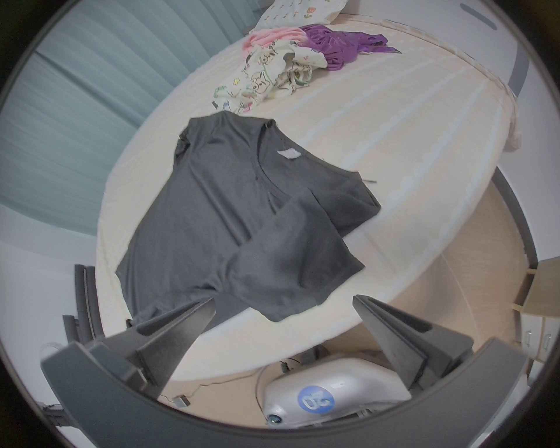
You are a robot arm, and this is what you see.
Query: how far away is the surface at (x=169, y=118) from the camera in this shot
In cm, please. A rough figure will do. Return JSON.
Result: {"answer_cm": 47}
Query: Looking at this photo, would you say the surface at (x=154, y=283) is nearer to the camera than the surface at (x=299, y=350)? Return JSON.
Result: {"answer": false}
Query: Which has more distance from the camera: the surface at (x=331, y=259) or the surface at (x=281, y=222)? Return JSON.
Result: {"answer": "surface at (x=281, y=222)"}
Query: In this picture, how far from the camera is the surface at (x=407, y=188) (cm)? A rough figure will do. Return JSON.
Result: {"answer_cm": 15}
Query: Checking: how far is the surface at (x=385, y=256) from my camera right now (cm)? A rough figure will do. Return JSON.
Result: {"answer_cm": 15}
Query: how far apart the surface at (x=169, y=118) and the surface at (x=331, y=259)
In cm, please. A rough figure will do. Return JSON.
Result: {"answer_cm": 77}
